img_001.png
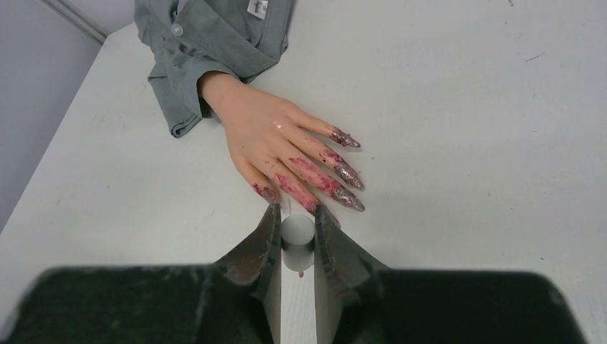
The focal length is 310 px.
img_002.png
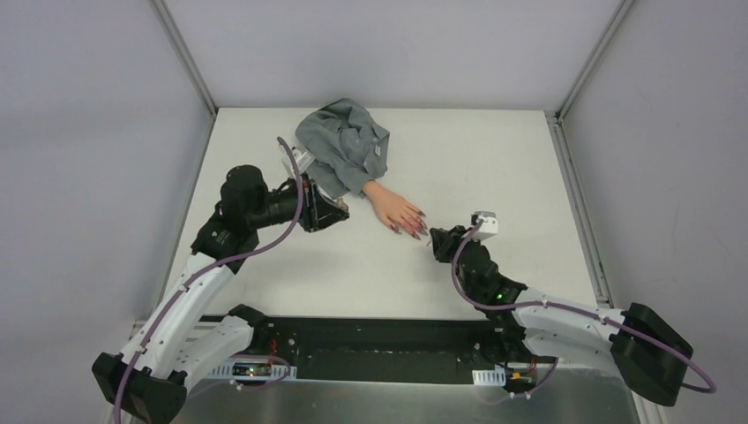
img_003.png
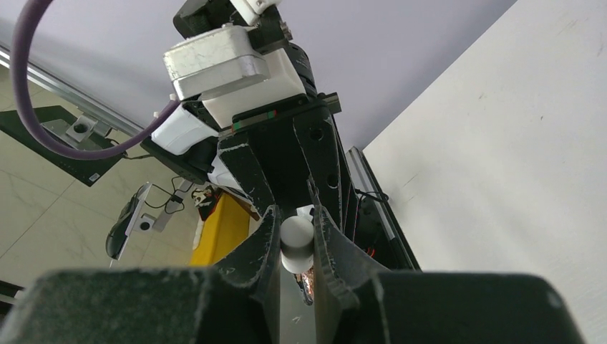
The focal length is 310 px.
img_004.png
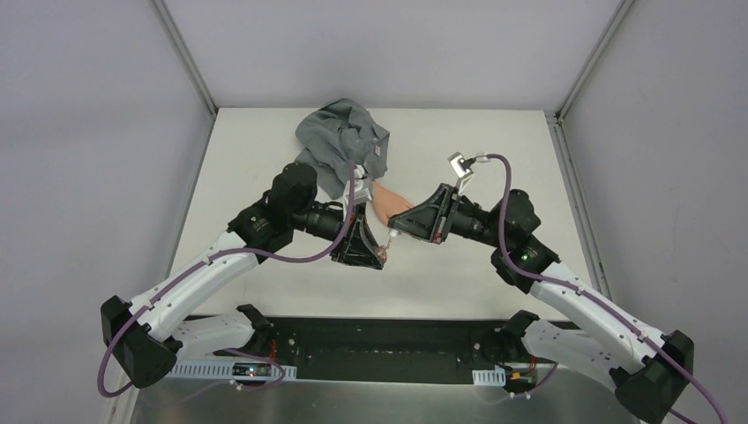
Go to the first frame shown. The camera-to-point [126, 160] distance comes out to 18 inches.
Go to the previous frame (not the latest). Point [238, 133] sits 7 inches from the camera.
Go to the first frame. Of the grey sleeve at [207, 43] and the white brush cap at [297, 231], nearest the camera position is the white brush cap.
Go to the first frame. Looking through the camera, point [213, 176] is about 14 inches away.
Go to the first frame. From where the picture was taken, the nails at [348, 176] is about 10 inches away.
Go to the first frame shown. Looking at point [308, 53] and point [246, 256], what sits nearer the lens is point [246, 256].
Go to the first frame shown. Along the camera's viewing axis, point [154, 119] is 19 inches out.
